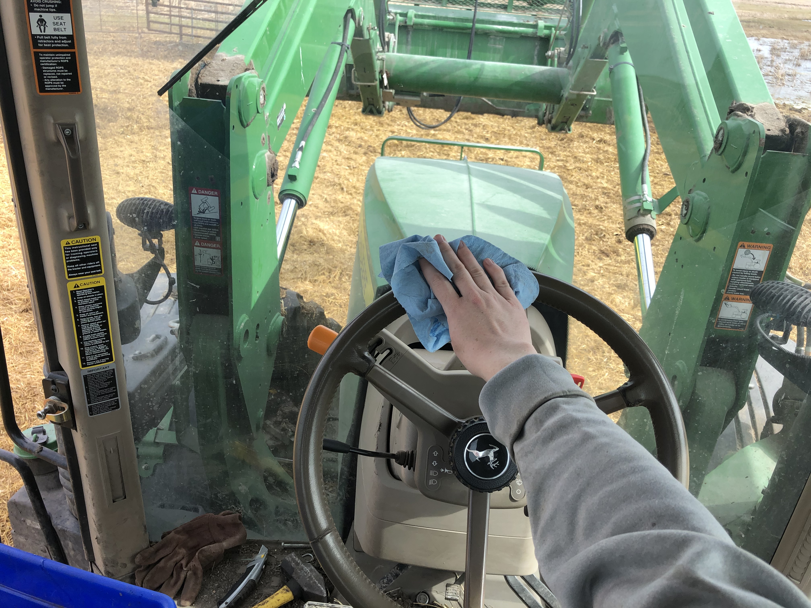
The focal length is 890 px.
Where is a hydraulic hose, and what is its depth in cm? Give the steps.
Position in the image: (328, 87)
Edge pixels: (296, 167), (353, 8)
Apparent size = sqrt((353 - 296)^2 + (167 - 8)^2) = 169 px
Actual size: about 62.2 cm
Distance = focal length * actual size / apparent size = 890 * 62.2 / 169 = 327.6 cm
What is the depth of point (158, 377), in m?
2.60
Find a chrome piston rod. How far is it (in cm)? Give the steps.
Position in the image: (645, 270)
Edge pixels: (642, 233), (646, 311)
Apparent size = sqrt((646 - 642)^2 + (311 - 233)^2) = 78 px
Actual size: about 25.9 cm
Distance = focal length * actual size / apparent size = 890 * 25.9 / 78 = 295.5 cm
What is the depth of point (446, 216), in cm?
272.9
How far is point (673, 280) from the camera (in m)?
2.71
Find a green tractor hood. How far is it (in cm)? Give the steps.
Position in the image: (461, 213)
Edge pixels: (361, 215), (570, 212)
Apparent size = sqrt((570 - 361)^2 + (215 - 212)^2) = 209 px
Actual size: about 66.8 cm
Distance = focal length * actual size / apparent size = 890 * 66.8 / 209 = 284.5 cm
